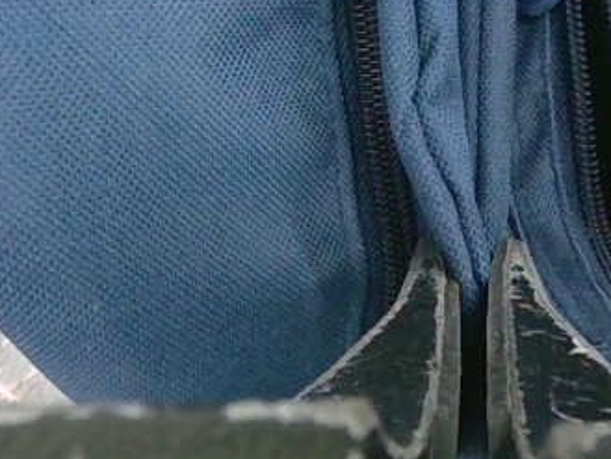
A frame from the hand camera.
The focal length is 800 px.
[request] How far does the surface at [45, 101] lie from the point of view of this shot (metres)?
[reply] 0.114 m
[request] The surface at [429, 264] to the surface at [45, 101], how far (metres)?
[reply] 0.057 m
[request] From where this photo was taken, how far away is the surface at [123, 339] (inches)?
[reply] 4.9 in
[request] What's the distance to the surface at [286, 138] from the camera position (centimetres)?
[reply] 12.4 cm
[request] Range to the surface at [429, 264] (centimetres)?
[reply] 12.3 cm
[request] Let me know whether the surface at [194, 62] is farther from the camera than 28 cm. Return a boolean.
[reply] false
